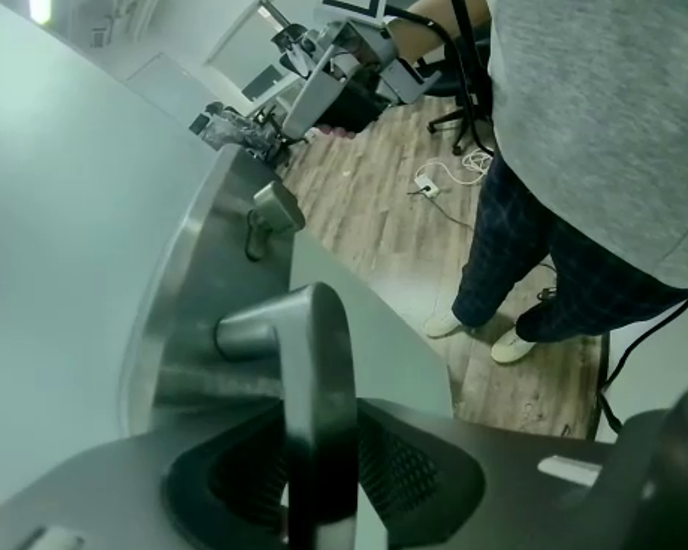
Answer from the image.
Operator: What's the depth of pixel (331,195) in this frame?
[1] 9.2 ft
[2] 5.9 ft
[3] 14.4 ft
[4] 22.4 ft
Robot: 2
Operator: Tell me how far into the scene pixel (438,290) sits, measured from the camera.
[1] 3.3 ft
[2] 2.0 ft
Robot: 1
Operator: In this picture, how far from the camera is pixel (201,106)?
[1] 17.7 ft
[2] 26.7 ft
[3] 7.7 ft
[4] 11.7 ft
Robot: 3
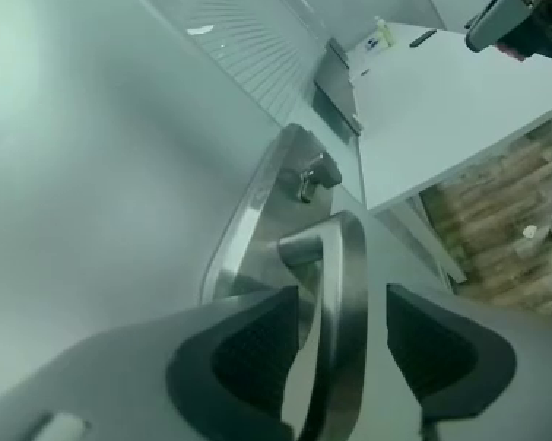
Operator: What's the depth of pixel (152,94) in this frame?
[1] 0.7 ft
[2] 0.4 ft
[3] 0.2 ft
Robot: 1
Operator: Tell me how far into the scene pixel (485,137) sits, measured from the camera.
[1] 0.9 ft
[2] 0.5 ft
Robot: 1
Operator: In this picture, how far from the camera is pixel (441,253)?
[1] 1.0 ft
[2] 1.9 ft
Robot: 2
